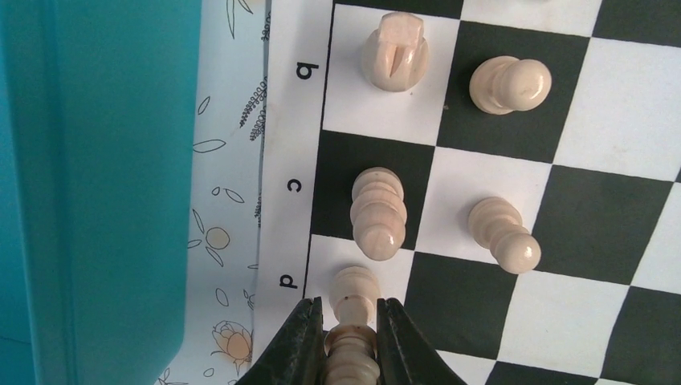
[request] Please report the distance between the lens and the spot at pixel <215, 78>. Answer in cm.
[reply] It's roughly 11.3cm from the lens.
[request] Tell me how far into the scene the spot at pixel <260, 346> sits, measured from the camera. Answer in cm.
[reply] About 14.0cm from the camera.
[request] What's the distance to the spot at pixel <287, 296> from the camera position in cm?
[reply] I'd estimate 13.2cm.
[request] How far is the spot at pixel <67, 161> from where the picture was taken in cm?
[reply] Approximately 7.0cm.
[request] How far into the scene is the spot at pixel <9, 201>, counting from the camera in cm?
[reply] 13.4cm.
[request] How much distance separates the camera from the spot at pixel <413, 237> in cm?
[reply] Estimated at 12.0cm.
